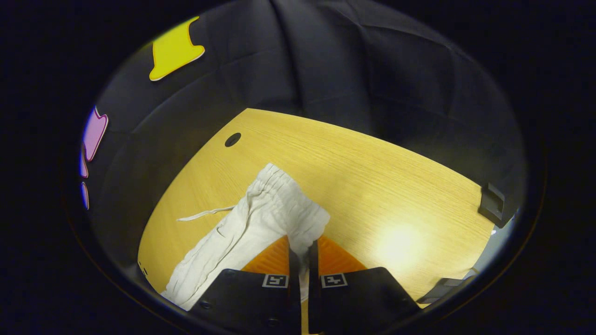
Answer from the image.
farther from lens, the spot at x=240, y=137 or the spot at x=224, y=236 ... the spot at x=240, y=137
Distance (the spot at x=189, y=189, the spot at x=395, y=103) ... 70 centimetres
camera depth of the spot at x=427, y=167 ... 17 centimetres
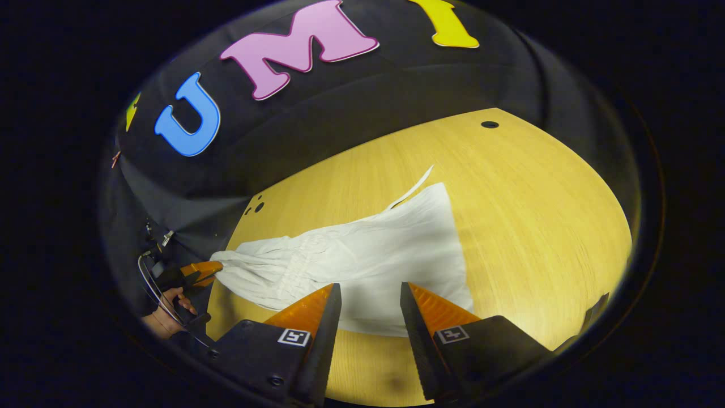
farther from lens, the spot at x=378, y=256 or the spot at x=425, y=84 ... the spot at x=425, y=84
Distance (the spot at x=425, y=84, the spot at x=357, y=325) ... 70 centimetres
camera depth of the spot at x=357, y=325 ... 21 centimetres
